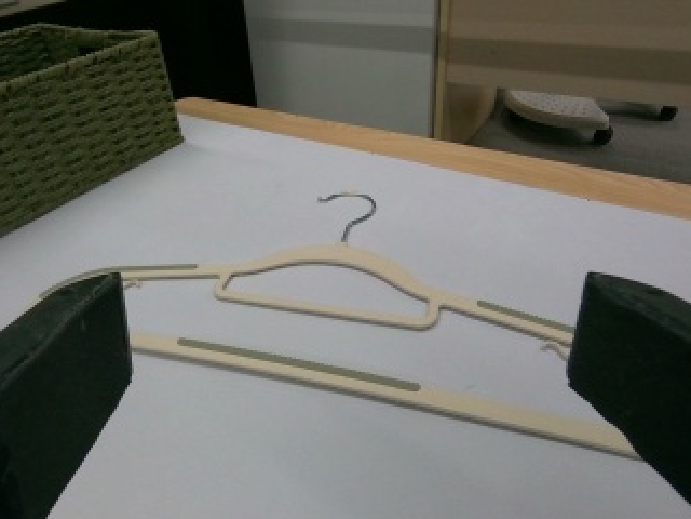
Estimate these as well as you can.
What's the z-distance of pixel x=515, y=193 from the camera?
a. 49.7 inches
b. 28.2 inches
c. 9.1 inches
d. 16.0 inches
d
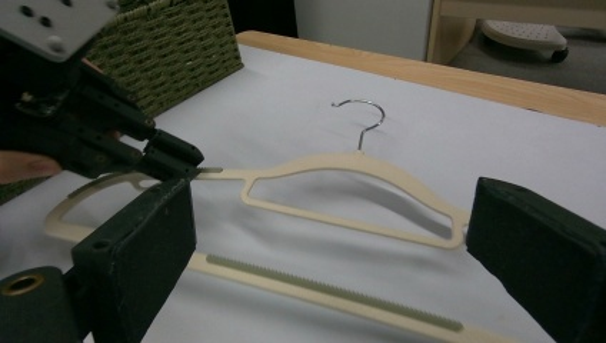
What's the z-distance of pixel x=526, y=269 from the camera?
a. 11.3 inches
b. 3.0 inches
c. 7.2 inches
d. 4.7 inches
b
